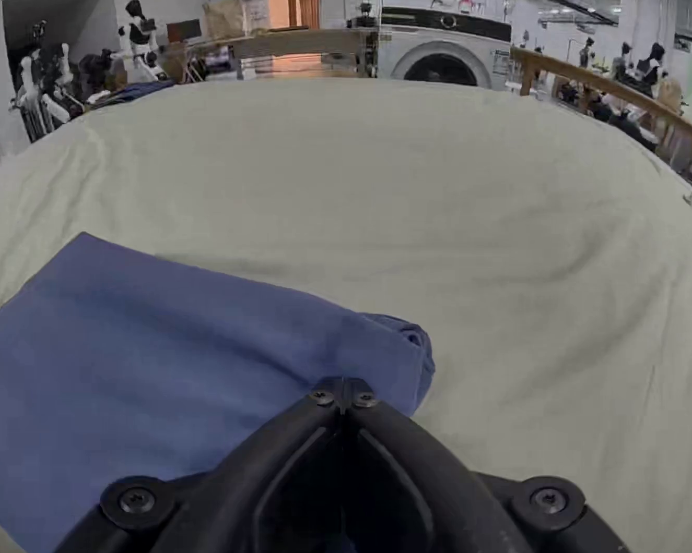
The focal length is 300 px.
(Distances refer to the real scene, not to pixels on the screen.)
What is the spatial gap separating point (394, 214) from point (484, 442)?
0.551 feet

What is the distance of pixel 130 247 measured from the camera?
0.19m

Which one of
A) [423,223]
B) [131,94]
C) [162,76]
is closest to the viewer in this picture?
[423,223]

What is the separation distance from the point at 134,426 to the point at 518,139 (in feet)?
1.80

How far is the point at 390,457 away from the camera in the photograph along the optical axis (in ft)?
0.33

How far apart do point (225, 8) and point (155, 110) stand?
1.07 meters

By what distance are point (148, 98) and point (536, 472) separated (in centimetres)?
112.3

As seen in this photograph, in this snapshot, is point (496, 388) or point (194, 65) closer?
point (496, 388)

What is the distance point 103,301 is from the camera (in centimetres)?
18.1

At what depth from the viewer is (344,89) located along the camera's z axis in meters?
0.59

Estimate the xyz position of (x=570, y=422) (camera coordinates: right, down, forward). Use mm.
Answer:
(110, 75, 108)

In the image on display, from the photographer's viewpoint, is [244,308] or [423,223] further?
[423,223]

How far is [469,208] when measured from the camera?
0.757 feet

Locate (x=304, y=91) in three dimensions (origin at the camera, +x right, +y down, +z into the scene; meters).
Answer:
(-0.095, -0.418, 0.579)

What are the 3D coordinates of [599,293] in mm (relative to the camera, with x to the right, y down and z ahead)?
(182, 17, 164)

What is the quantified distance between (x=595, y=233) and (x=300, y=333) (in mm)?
271

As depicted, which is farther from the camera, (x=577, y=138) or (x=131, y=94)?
(x=131, y=94)

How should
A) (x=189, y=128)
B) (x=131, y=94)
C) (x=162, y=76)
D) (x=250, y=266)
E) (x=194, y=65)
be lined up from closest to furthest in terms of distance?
1. (x=250, y=266)
2. (x=189, y=128)
3. (x=131, y=94)
4. (x=162, y=76)
5. (x=194, y=65)

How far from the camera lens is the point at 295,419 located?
11.5 centimetres

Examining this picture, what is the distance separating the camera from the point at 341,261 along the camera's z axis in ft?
0.61

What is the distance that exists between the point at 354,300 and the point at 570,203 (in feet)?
0.84

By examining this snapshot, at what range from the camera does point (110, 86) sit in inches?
113.66

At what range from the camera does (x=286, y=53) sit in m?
1.23
